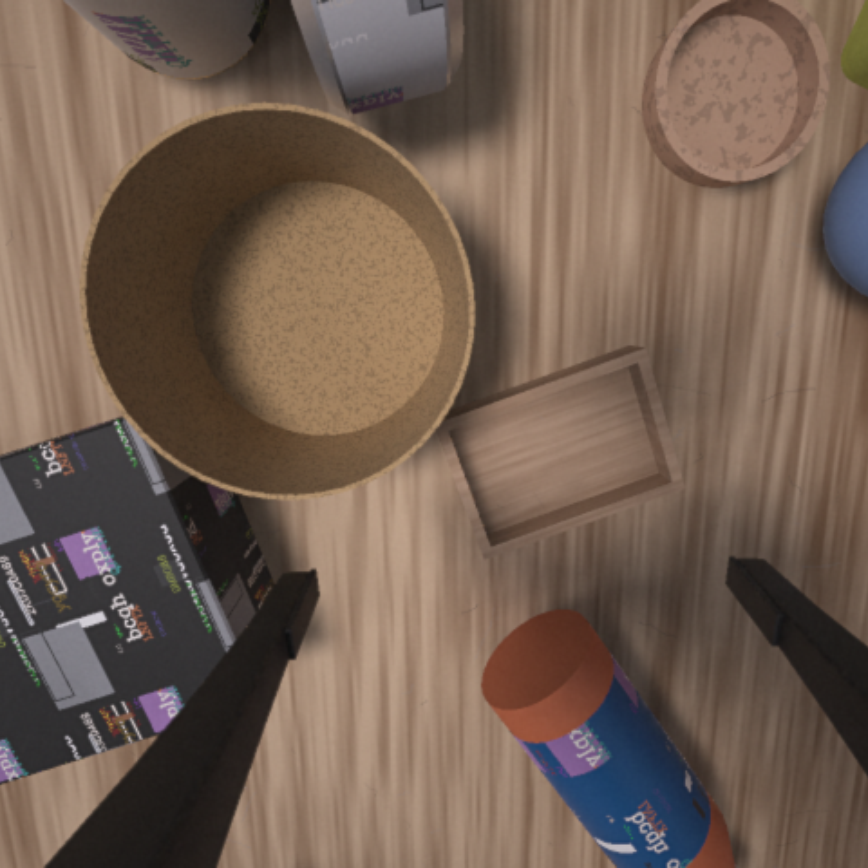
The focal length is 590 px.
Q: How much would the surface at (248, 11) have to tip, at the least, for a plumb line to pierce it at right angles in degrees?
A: 90
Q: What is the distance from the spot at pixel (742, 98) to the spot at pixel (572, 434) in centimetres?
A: 12.0
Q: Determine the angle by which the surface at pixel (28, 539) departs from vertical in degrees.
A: 90
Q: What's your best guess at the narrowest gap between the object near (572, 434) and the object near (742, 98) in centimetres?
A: 5.5
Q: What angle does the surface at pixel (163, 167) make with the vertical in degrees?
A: 2
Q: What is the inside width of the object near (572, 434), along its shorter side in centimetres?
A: 4.3
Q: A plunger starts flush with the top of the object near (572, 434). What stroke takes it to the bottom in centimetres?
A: 1.2
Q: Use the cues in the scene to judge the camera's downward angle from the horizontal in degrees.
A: 78
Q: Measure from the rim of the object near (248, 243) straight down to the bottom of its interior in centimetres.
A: 5.3
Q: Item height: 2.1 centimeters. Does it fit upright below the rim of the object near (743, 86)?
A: no
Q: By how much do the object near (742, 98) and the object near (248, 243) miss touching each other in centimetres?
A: 7.7
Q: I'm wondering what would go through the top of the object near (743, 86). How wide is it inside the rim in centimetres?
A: 4.7
